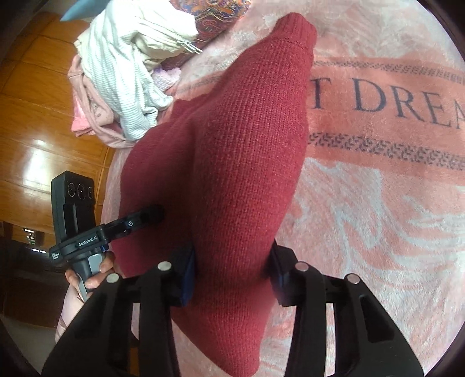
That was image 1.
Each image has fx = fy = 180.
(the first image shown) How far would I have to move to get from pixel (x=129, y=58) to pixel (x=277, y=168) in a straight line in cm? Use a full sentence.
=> The 3D distance between pixel (x=129, y=58) and pixel (x=277, y=168) comes to 36.7 cm.
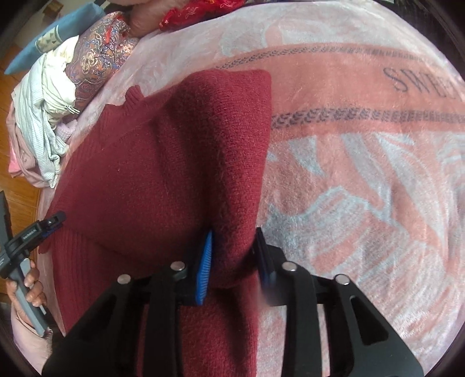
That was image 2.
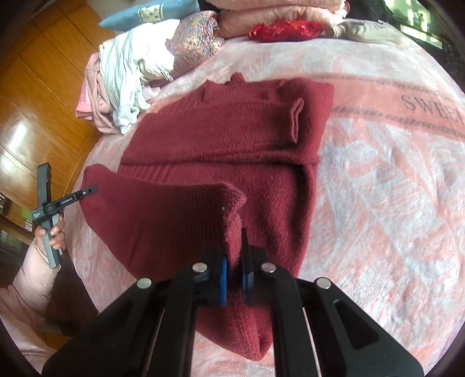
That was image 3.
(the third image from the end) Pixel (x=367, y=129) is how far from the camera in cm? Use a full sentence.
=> Along the camera's viewing axis, pixel (x=367, y=129) is 11.3 cm out.
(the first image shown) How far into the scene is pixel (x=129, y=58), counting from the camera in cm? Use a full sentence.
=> In camera coordinates, pixel (x=129, y=58) has a depth of 23.3 cm.
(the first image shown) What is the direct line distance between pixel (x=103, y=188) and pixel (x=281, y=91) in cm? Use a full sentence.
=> Pixel (x=281, y=91) lies at a distance from pixel (x=103, y=188) of about 188.3 cm.
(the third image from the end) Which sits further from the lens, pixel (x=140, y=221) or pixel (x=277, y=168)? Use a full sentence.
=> Checking pixel (x=277, y=168) against pixel (x=140, y=221), the farther from the camera turns out to be pixel (x=140, y=221).
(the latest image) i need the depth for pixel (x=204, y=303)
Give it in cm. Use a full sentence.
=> The scene depth at pixel (x=204, y=303) is 6.5 cm.
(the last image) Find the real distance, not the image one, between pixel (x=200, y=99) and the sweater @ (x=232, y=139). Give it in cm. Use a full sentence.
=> The 3D distance between pixel (x=200, y=99) and the sweater @ (x=232, y=139) comes to 20.8 cm.
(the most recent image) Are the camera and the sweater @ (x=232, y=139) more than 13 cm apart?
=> yep
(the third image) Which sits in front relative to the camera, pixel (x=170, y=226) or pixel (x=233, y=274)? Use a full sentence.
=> Between pixel (x=170, y=226) and pixel (x=233, y=274), the one more in the foreground is pixel (x=233, y=274).
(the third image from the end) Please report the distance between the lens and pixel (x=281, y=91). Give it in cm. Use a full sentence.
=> Along the camera's viewing axis, pixel (x=281, y=91) is 8.9 cm out.
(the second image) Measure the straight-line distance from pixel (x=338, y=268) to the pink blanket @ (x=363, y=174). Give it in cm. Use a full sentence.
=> The Euclidean distance from pixel (x=338, y=268) to the pink blanket @ (x=363, y=174) measures 6.7 cm.
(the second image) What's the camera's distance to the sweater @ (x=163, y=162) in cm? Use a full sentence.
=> The sweater @ (x=163, y=162) appears at a camera distance of 14.8 cm.
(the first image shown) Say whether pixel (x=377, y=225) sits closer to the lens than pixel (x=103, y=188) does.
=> yep
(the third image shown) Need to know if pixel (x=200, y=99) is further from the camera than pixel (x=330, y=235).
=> yep
